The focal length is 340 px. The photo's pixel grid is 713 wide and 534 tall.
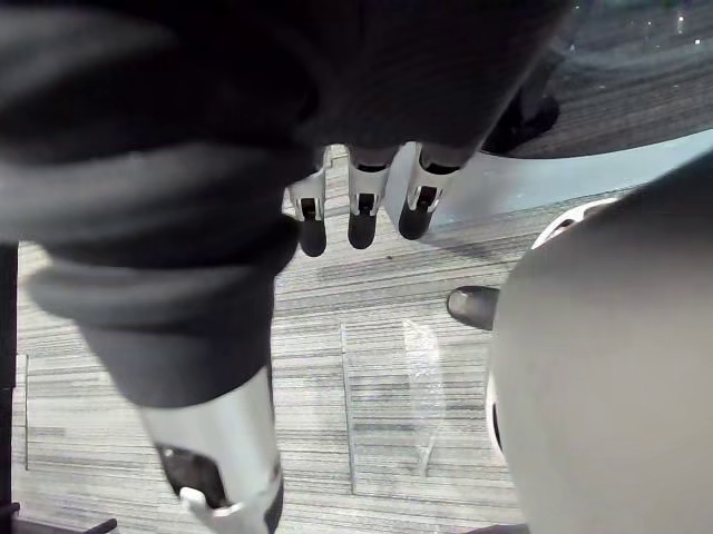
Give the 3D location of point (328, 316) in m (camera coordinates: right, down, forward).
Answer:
(-0.035, 0.073, 0.659)

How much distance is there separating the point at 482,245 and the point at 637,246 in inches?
19.55

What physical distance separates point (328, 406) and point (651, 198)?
61.2 cm

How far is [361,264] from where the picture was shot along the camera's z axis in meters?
0.65

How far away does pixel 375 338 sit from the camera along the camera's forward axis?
619 mm

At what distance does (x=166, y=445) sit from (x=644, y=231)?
5.22 inches

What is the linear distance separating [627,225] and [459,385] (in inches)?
19.87

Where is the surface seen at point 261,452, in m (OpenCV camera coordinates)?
(-0.016, 0.034, 0.066)

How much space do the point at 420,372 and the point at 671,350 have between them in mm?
518

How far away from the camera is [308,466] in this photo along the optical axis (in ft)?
2.10

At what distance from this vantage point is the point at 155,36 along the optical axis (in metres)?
0.04

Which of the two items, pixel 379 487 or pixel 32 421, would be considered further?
pixel 32 421

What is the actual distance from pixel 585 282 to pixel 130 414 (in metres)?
0.97

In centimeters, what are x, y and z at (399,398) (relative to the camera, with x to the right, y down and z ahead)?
(9.4, 21.0, 59.1)

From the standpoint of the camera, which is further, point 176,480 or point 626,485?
point 626,485

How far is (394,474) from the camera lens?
1.902ft

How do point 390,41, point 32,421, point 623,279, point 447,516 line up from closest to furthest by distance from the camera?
point 390,41 < point 623,279 < point 447,516 < point 32,421

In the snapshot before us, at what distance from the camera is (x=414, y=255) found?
61.1 centimetres

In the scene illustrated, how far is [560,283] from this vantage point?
0.12m

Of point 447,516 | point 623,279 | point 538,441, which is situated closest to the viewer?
point 623,279

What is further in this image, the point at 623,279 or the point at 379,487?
the point at 379,487

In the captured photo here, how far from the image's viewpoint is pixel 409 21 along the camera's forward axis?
0.161ft

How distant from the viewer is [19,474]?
2.992 ft
